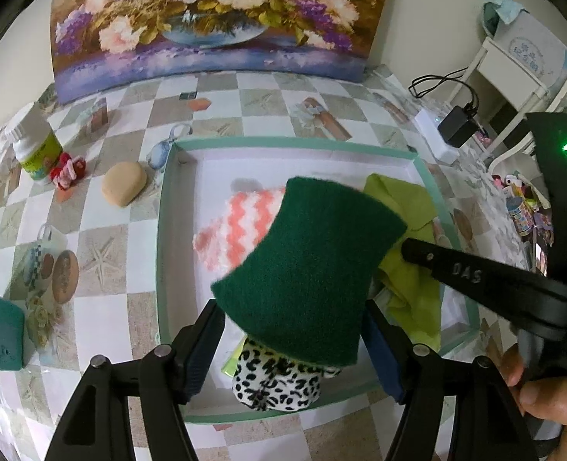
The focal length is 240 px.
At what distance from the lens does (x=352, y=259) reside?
0.104 m

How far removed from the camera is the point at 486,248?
0.870 feet

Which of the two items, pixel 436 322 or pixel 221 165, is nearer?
pixel 436 322

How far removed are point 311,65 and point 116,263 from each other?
0.415 m

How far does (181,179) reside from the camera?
0.690 feet

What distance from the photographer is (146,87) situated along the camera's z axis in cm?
27.7

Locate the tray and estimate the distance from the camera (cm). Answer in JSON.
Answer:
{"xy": [167, 247], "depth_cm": 17.2}

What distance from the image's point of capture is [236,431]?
4.99 inches

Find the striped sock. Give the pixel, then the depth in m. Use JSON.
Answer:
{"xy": [245, 228], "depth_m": 0.158}

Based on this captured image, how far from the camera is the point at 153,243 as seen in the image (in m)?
0.183

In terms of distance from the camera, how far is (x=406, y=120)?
35.4 cm

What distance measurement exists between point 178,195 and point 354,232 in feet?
0.539

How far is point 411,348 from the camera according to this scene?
6.8 cm

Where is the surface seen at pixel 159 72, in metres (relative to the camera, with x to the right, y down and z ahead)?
(-0.206, -0.264, 0.289)

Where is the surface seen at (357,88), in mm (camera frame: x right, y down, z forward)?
(134, -267, 369)

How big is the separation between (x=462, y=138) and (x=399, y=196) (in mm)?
254

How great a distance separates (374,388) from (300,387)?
7.4cm

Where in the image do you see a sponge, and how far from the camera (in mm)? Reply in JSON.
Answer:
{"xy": [310, 263], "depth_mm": 102}

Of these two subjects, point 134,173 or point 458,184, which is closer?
point 134,173

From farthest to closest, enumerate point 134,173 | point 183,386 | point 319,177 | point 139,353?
point 319,177 → point 134,173 → point 139,353 → point 183,386
